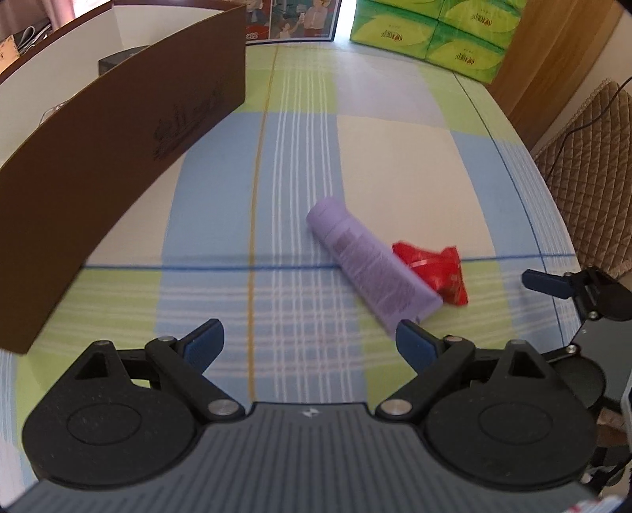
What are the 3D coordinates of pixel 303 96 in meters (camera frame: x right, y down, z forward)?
(-0.014, -0.178, 0.294)

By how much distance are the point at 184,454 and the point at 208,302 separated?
0.15 m

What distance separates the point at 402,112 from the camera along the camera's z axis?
0.31 meters

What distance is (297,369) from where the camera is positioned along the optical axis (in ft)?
0.59

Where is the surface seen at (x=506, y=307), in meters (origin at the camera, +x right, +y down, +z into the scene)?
(0.171, 0.046, 0.222)

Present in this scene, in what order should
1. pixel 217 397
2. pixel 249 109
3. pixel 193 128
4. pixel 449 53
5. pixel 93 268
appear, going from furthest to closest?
1. pixel 449 53
2. pixel 249 109
3. pixel 193 128
4. pixel 93 268
5. pixel 217 397

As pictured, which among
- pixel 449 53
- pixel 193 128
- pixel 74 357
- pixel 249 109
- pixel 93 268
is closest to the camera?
pixel 74 357

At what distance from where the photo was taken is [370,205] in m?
0.24

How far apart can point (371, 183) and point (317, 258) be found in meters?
0.09

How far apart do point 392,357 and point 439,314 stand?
53mm

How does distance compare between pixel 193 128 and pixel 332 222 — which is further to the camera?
pixel 193 128

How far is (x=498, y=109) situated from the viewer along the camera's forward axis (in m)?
0.37

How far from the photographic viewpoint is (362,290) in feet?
0.65

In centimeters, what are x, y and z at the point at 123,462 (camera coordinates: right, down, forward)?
(-3.6, 3.9, 3.6)

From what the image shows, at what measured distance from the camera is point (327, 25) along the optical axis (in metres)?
0.34

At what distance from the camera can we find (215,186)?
0.751ft

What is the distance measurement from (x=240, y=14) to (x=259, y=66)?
0.14m

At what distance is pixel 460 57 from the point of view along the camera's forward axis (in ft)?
1.18

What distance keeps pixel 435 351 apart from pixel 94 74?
1.539 ft

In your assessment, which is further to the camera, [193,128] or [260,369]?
[193,128]

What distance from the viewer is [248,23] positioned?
0.987 ft

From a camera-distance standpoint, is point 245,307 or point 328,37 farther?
point 328,37

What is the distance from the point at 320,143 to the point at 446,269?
0.16m
